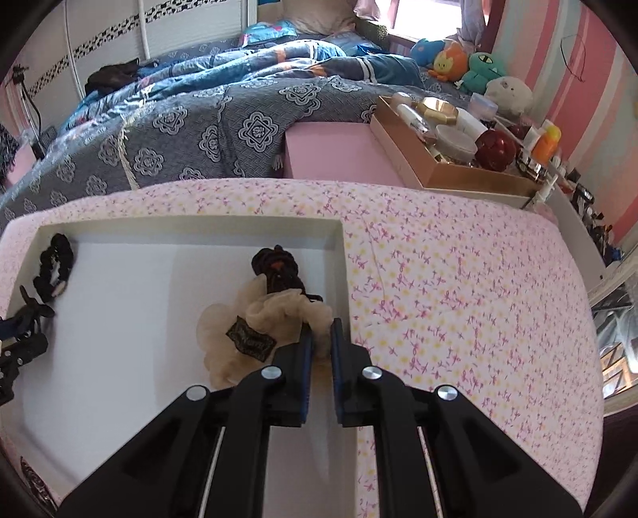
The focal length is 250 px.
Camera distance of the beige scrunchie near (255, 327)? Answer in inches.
Around 4.5 inches.

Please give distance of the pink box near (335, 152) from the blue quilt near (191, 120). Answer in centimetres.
Straight line: 30.0 centimetres.

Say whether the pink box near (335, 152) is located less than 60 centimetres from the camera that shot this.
yes

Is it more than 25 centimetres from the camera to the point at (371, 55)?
yes

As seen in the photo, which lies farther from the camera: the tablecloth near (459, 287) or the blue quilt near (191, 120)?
That's the blue quilt.

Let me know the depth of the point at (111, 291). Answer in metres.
The camera is 0.140 metres from the point at (111, 291).

